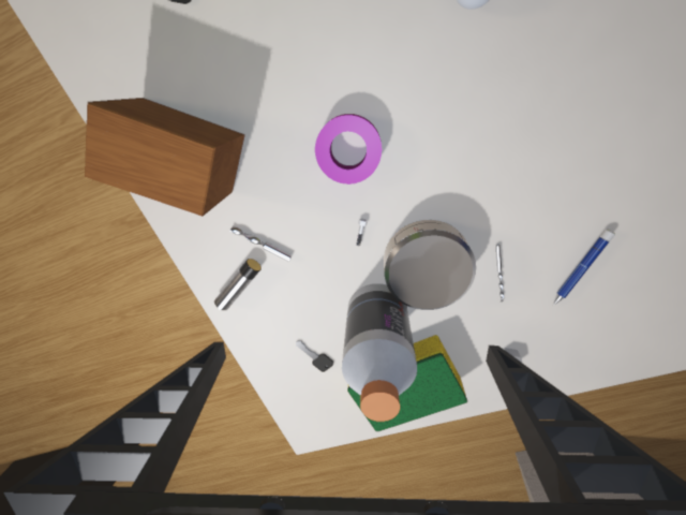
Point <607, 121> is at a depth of three hundred sixteen millimetres.
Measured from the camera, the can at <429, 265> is three hundred forty-five millimetres away.
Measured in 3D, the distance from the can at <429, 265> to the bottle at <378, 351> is ninety-four millimetres.
